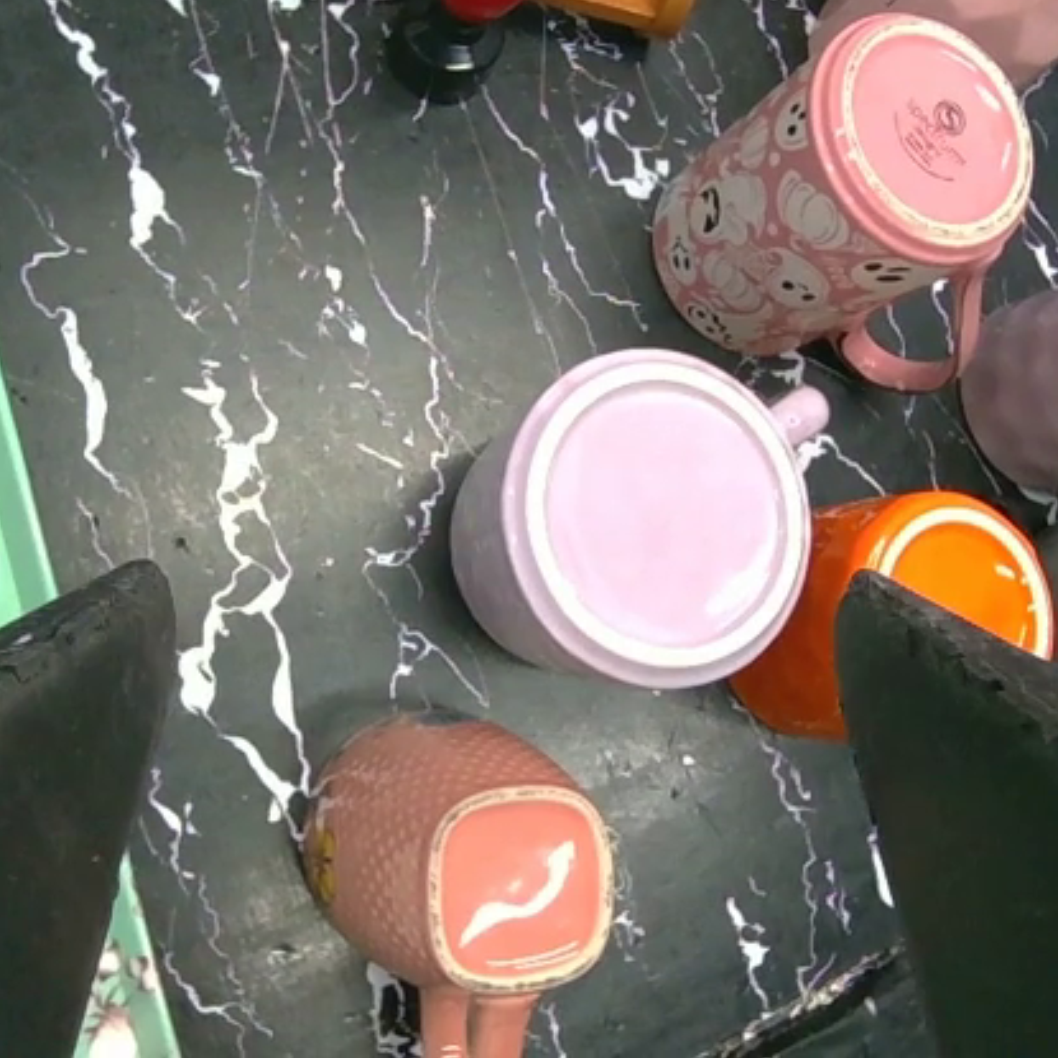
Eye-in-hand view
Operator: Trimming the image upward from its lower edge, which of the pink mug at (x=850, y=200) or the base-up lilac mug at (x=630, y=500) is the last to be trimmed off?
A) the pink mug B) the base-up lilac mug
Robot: A) the pink mug
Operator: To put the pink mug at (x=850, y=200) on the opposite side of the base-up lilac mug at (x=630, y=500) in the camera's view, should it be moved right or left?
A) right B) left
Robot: B) left
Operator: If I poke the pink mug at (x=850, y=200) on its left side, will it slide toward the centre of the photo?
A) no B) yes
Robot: A) no
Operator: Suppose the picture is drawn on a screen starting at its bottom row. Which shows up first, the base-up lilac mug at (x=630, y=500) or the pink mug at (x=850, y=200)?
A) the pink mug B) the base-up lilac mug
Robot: B) the base-up lilac mug
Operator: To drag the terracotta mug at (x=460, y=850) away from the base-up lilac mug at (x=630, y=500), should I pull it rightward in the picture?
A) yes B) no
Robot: B) no
